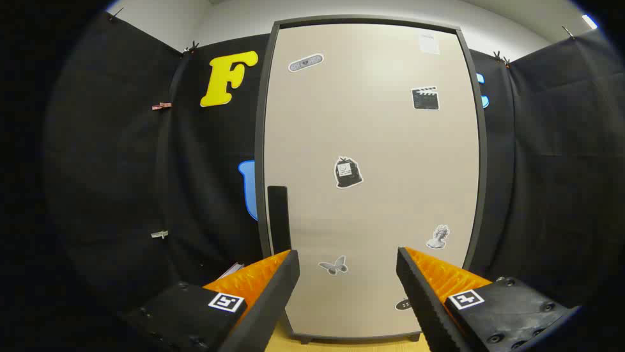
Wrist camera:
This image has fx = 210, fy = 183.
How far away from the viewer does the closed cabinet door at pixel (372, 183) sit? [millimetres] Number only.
299

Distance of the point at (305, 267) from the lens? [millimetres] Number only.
335

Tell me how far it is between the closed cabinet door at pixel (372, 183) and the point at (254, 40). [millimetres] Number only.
962

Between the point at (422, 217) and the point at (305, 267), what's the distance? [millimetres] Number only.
217

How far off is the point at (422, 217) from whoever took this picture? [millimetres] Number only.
286

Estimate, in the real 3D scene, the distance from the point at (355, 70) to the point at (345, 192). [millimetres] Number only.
223

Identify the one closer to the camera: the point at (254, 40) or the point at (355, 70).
point at (355, 70)

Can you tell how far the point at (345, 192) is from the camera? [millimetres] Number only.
309

